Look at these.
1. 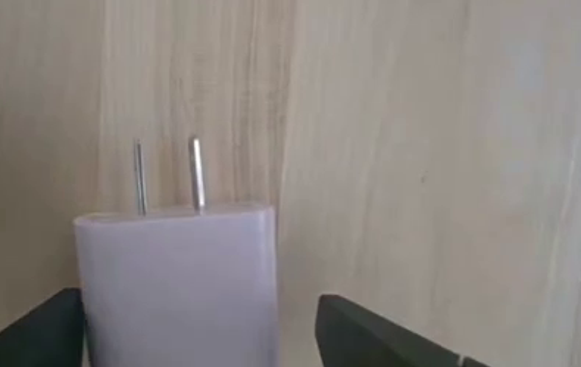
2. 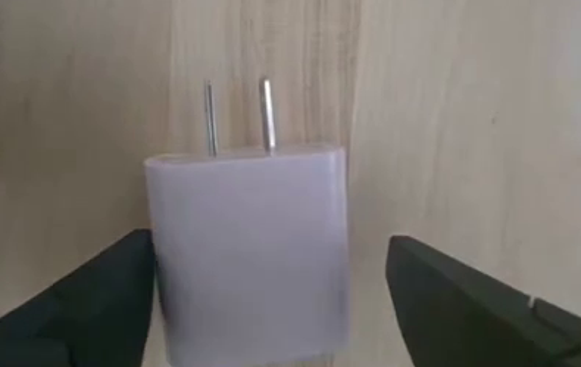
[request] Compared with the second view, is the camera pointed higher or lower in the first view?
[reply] Higher.
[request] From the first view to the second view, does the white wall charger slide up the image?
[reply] Yes.
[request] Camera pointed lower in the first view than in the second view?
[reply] No.
